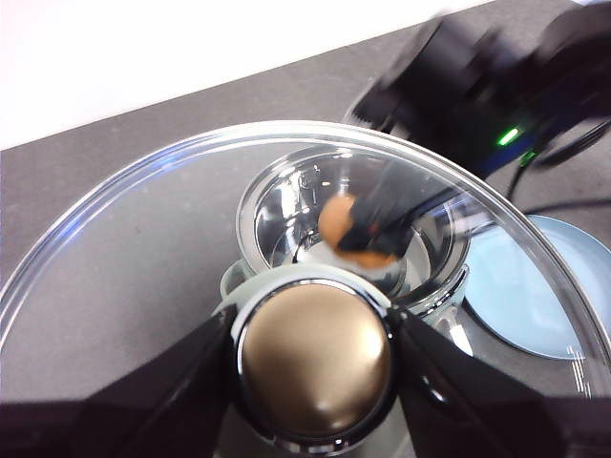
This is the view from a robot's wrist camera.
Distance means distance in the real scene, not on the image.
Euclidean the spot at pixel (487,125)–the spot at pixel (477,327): 0.30 meters.
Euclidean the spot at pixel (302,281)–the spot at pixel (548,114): 0.23 meters.
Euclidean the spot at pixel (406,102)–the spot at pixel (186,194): 0.46 meters.
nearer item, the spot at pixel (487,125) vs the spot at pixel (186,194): The spot at pixel (487,125).
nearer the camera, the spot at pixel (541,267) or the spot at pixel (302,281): The spot at pixel (302,281).
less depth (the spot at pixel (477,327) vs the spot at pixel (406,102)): The spot at pixel (406,102).
